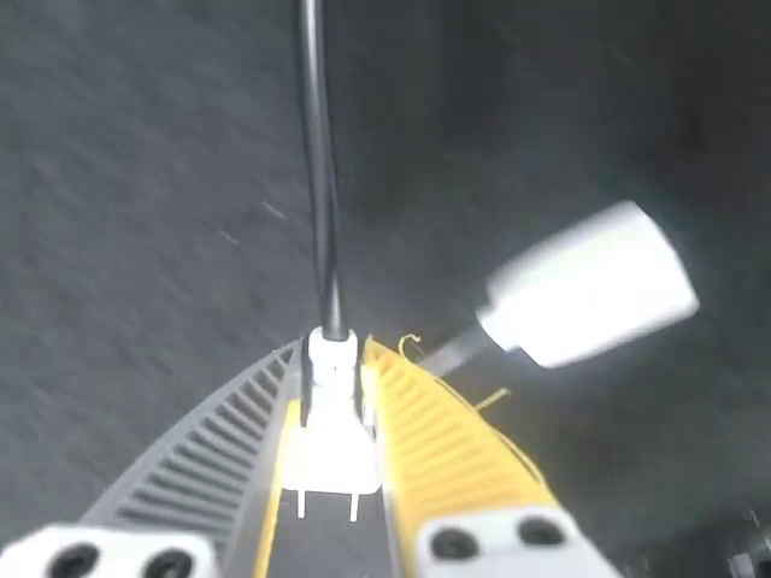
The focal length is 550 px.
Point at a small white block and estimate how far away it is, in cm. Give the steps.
Location: (590, 302)
Endpoints: (492, 340), (674, 249)
Apparent size = sqrt((674 - 492)**2 + (340 - 249)**2) = 203 px
Real size ~ 5.9 cm
Depth = focal length * real size / apparent size = 550 * 5.9 / 203 = 16.0 cm
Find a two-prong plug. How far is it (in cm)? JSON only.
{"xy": [333, 434], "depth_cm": 12.7}
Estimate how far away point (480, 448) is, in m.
0.094
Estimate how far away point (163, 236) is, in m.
0.151
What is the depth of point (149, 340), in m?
0.170
